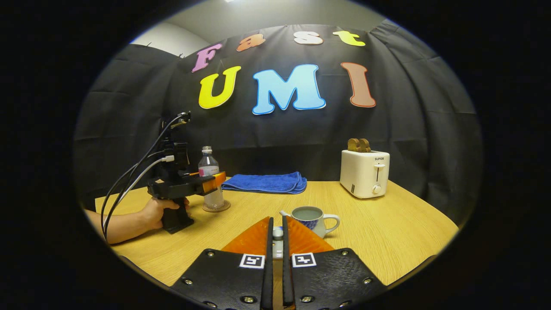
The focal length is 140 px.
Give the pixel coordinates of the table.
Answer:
[388, 227]

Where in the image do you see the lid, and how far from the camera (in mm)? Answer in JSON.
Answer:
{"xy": [278, 234], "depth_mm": 103}

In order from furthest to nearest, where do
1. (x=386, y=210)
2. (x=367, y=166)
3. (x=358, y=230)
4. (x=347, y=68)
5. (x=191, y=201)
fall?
(x=347, y=68) > (x=191, y=201) > (x=367, y=166) > (x=386, y=210) > (x=358, y=230)

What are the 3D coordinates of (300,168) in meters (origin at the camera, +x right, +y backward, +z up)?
(0.113, -0.634, -0.051)

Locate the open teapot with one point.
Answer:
[311, 218]

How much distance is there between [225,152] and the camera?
2.308 ft

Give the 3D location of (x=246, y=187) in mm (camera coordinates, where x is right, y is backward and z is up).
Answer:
(-117, -532, -134)

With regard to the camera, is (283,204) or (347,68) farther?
(347,68)

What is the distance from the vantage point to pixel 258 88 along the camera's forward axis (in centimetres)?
62.6

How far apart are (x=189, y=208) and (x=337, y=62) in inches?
39.19

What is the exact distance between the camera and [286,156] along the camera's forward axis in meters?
0.639

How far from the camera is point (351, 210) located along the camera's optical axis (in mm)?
317

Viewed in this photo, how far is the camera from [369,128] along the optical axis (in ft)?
1.748

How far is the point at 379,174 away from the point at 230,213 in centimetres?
45.8

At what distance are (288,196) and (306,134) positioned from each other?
1.050 ft

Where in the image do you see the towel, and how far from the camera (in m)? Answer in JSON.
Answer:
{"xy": [267, 183], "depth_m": 0.554}

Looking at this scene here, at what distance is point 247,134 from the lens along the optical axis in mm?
662

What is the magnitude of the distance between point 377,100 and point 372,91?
0.065 metres

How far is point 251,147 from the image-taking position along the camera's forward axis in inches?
26.31

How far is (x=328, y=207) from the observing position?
0.357 m

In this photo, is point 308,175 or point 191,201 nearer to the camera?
point 191,201
